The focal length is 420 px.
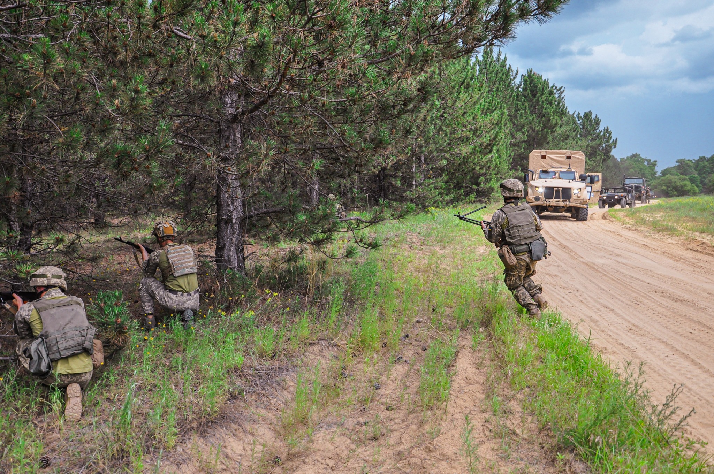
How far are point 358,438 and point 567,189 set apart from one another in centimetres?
1433

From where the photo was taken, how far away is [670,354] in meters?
4.35

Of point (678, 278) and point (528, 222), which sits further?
point (678, 278)

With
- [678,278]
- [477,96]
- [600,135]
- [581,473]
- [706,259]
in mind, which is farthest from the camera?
[600,135]

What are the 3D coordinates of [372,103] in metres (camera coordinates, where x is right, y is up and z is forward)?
(0.18, 1.62, 5.05)

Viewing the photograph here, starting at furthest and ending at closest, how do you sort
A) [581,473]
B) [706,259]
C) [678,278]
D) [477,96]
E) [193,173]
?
[477,96] > [706,259] > [678,278] > [193,173] > [581,473]

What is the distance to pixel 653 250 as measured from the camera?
9.57 m

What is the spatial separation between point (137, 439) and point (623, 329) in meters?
5.26

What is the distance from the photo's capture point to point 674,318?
5.30 m

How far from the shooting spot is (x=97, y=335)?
427 cm

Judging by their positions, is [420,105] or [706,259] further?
[706,259]

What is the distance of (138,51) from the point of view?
377 centimetres

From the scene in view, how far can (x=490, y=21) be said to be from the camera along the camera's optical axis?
4.52 meters

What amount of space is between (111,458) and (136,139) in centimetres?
267

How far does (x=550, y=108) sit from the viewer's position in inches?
1081

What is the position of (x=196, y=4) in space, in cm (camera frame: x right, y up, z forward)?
(-138, 200, 357)

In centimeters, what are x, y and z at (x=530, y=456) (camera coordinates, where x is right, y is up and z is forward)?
(123, -155, 295)

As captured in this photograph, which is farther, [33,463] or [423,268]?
[423,268]

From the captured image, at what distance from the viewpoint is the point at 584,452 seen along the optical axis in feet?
9.17

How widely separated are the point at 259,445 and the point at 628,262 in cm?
816

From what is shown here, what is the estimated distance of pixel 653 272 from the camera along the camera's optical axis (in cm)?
762

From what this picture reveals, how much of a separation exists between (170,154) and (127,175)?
41cm

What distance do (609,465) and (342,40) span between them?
3966 millimetres
